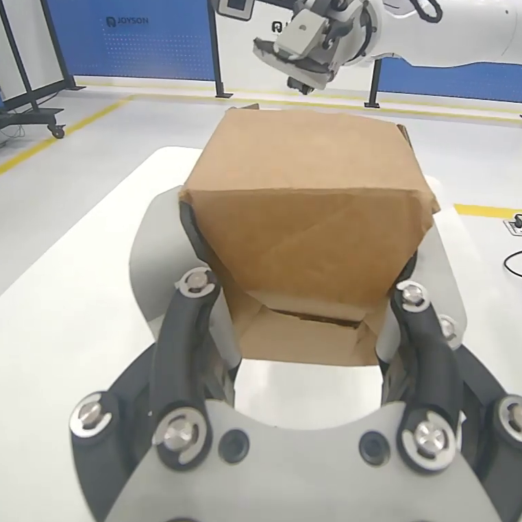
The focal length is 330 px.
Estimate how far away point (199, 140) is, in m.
2.211
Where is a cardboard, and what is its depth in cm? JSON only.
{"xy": [312, 209], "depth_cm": 9.1}
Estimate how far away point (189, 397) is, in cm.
6.4
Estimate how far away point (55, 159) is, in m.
1.910
